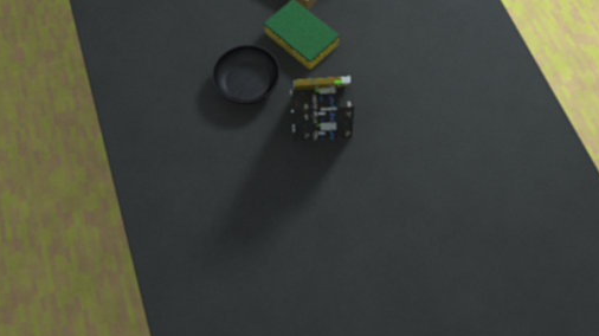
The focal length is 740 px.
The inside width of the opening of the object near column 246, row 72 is 9.8 cm.
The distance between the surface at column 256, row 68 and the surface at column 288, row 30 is 7.7 cm.
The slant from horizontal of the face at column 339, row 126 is 90°.
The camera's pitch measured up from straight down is 24°.
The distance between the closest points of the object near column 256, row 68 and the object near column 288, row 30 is 3.1 cm.
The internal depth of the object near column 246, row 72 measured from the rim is 2.3 cm.
